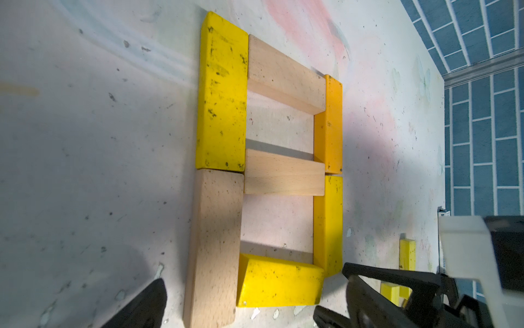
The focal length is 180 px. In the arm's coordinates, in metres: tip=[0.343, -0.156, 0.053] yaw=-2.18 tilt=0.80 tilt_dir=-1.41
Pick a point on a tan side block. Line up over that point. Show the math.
Tan side block: at (212, 249)
Where the gripper would land: (231, 263)
Offset right in the image ≈ -0.013 m
Offset up in the image ≈ 0.010 m
Image right, in the arm's axes = (cos(yaw), sin(yaw)) = (cos(-2.18), sin(-2.18)) = (-0.572, -0.820)
Image up, in the arm's axes = (-sin(yaw), cos(yaw)) = (0.820, -0.572)
Move = offset right * image right + offset up * image up = -0.013 * (-0.572, -0.820) + 0.010 * (0.820, -0.572) = (0.016, 0.005) m
New position = tip + move = (0.343, -0.156) + (0.016, 0.005) = (0.359, -0.151) m
Length of the move = sqrt(0.016^2 + 0.005^2) = 0.017 m
Lined up to begin with (within 0.02 m)? 0.017 < 0.02, so yes
